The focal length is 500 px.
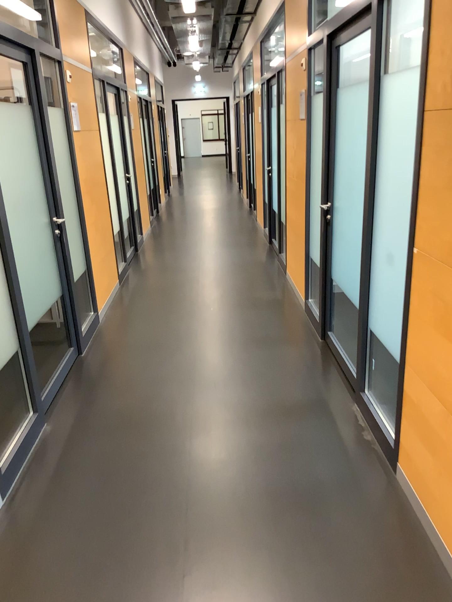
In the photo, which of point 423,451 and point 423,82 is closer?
point 423,82

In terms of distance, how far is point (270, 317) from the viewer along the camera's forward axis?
423 cm

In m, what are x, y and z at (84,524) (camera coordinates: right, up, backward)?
(-0.59, -0.97, -2.10)

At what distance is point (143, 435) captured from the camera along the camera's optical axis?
106 inches

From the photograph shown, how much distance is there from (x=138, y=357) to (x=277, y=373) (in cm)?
102

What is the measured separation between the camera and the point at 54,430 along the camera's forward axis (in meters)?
2.77

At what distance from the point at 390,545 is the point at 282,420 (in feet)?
3.07

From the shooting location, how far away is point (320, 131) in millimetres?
3785

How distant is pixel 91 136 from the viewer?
4352 millimetres

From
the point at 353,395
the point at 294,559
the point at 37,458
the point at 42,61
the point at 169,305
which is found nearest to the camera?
the point at 294,559

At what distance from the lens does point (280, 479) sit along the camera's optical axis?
2.31m

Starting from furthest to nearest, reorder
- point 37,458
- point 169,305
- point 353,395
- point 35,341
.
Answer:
point 169,305 > point 35,341 > point 353,395 > point 37,458

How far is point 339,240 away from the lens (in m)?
4.24

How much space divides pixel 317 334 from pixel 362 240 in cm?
136

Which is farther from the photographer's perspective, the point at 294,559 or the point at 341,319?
the point at 341,319

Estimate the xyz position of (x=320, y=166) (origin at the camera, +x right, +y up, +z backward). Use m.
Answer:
(0.73, 0.98, -3.82)

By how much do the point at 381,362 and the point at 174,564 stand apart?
1801 mm

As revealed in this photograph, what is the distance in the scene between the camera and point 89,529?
207cm

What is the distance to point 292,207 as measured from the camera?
183 inches

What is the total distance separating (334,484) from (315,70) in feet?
9.45

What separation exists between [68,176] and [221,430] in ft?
7.00

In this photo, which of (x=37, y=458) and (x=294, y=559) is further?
(x=37, y=458)

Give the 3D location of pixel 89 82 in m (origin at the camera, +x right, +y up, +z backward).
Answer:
(-1.20, 1.88, -4.42)
